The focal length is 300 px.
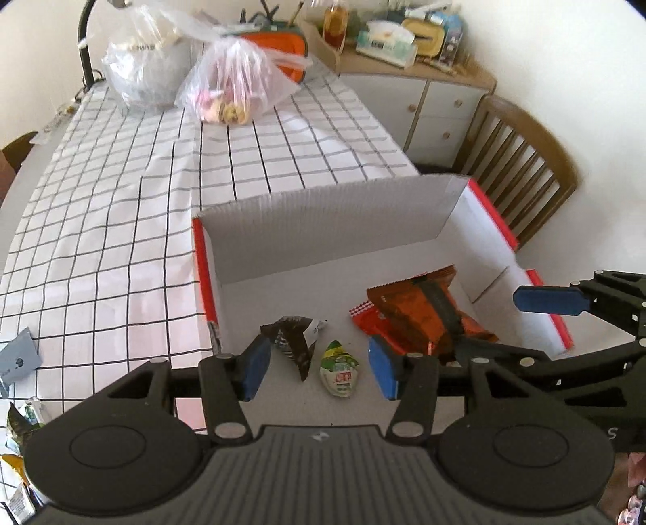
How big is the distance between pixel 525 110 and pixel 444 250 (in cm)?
78.2

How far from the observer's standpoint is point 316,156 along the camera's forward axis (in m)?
0.44

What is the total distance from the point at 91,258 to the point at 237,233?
228 mm

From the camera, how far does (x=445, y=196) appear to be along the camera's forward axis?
0.30 meters

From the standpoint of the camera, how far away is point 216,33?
0.36 metres

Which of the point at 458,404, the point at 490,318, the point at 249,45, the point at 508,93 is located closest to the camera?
the point at 458,404

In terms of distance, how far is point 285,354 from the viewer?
0.872ft

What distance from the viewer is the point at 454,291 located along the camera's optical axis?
335mm

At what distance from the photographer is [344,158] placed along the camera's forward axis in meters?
0.44

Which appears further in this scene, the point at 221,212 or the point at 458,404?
the point at 458,404

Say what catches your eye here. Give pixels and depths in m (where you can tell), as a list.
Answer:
- orange foil bag (424, 313): 0.229 m
- dark wrapped snack (292, 337): 0.247 m
- blue card (17, 357)
- small green packet (339, 370): 0.258 m
- red packet (359, 313): 0.296 m

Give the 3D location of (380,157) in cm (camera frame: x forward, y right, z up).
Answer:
(46.1, 9.8, 18.1)

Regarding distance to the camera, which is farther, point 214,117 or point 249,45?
point 214,117

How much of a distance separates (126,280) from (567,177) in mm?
963

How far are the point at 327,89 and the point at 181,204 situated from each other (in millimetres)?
432

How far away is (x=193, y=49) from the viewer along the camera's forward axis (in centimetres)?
43.5

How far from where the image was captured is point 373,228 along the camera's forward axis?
0.31 m

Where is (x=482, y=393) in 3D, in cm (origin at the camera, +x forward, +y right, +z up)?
(6.9, 4.4, -3.4)
